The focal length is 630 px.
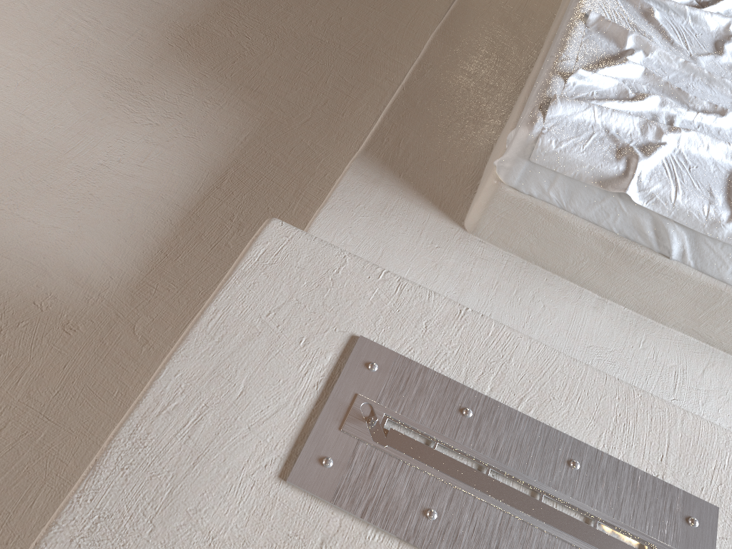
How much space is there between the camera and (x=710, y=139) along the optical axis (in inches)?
62.6

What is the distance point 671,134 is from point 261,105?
137 centimetres

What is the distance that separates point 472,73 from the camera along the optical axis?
2297 mm

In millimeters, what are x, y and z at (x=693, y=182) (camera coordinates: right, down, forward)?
(796, -220, 1539)

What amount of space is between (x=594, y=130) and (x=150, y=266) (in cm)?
127

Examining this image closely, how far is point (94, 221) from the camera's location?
1.90m

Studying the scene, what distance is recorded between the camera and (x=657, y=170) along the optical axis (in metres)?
1.54

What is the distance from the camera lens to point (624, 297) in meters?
1.79

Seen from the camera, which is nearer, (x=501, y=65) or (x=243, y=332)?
(x=243, y=332)

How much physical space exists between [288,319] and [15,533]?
0.84 meters

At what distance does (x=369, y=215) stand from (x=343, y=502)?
989 mm

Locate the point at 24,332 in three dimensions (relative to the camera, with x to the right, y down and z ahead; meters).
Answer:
(-0.90, 0.16, 1.67)

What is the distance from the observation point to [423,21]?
109 inches

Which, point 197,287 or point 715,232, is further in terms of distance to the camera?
point 197,287

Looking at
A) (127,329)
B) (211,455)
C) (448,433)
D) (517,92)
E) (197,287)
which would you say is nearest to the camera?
(211,455)

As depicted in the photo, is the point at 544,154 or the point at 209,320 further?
the point at 544,154

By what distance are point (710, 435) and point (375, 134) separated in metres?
1.28

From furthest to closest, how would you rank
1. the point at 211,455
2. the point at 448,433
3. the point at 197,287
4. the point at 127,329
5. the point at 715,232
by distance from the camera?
the point at 197,287 → the point at 127,329 → the point at 715,232 → the point at 448,433 → the point at 211,455

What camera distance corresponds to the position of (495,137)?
2124 mm

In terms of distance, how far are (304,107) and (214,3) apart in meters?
0.66

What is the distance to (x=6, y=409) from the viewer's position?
1.56 metres

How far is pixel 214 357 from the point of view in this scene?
1.11 m

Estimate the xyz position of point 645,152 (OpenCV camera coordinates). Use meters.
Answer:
(0.68, -0.30, 1.55)
